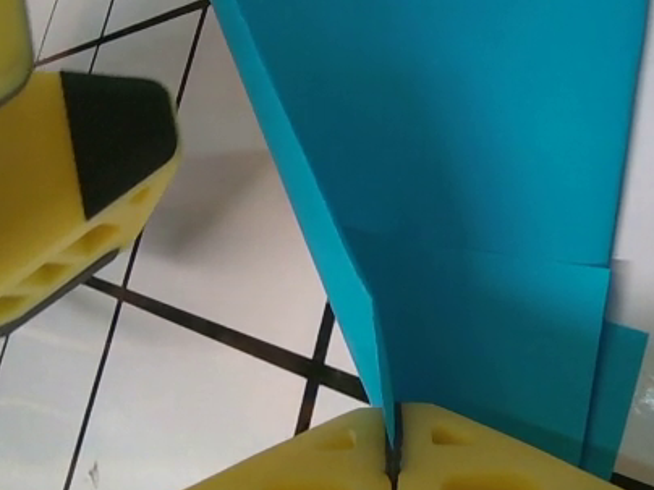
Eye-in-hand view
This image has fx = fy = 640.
Depth check: which is nearer the camera, the spot at pixel [625, 363] or the spot at pixel [29, 295]? spot at pixel [625, 363]
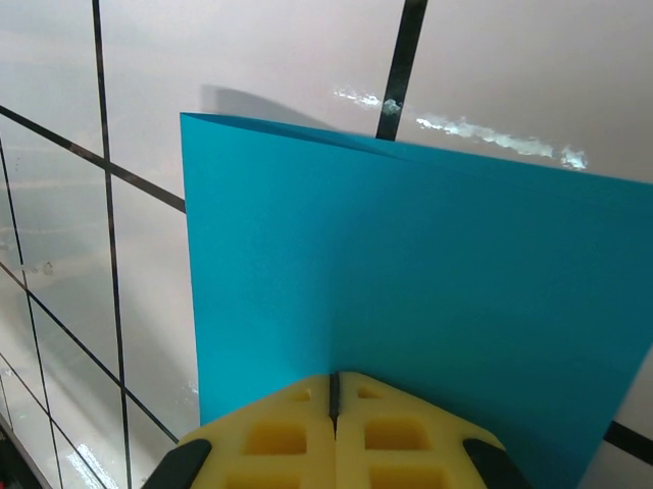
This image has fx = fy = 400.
Depth check: which is nearer the camera, the spot at pixel [339, 259] or the spot at pixel [240, 456]? spot at pixel [240, 456]
